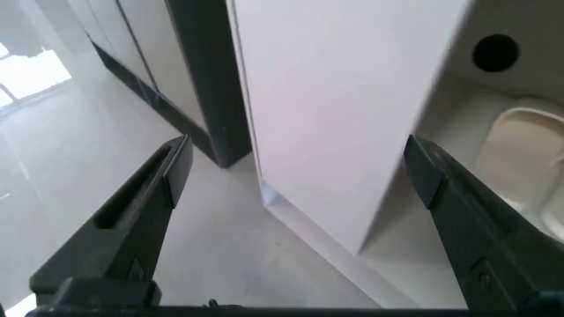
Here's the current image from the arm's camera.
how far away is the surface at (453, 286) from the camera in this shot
51 centimetres, roughly.

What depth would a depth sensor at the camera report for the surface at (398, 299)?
52 centimetres, roughly.

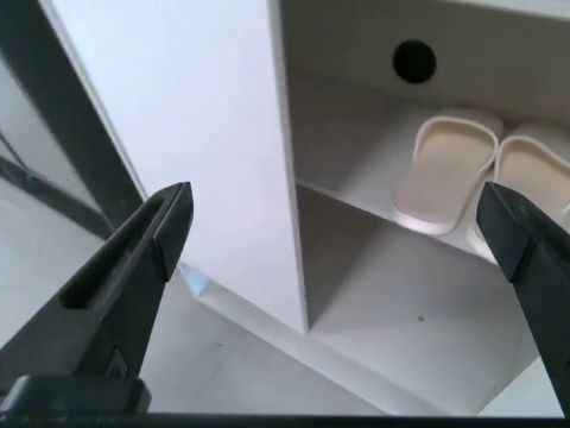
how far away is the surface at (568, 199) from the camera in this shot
38 centimetres, roughly.

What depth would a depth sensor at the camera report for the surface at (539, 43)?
41 centimetres, roughly.

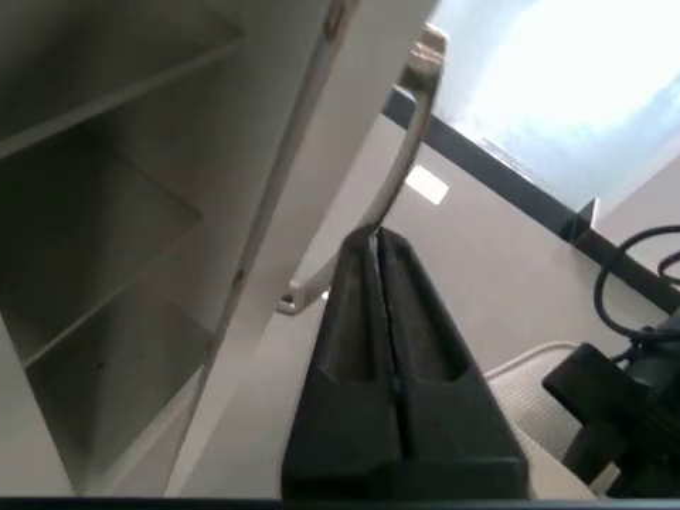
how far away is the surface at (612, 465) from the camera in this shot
22 centimetres, roughly.

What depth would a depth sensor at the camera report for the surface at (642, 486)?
21 centimetres, roughly.

